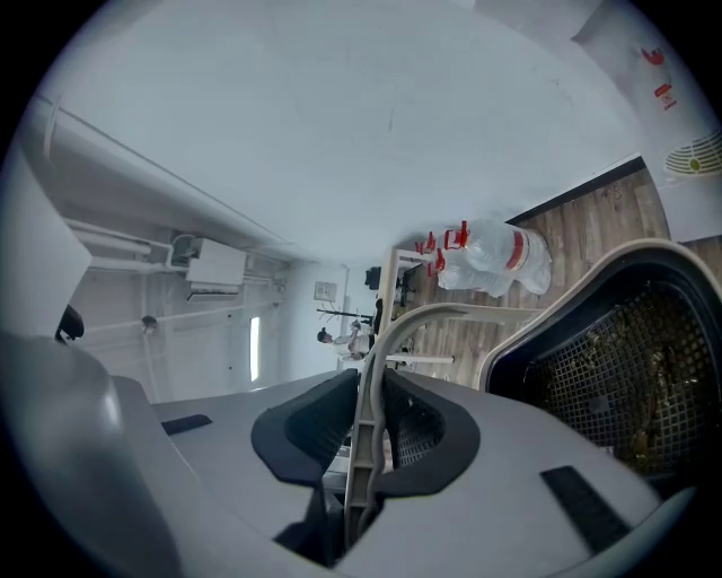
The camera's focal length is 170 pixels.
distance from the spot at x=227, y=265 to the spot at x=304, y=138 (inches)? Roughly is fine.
Around 98 inches, point to point.
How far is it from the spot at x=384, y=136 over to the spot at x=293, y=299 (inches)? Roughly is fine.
roughly 145 inches
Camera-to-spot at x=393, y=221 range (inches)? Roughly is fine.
That's 47 inches.
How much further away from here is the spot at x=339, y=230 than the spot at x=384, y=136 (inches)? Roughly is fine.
Approximately 41 inches.
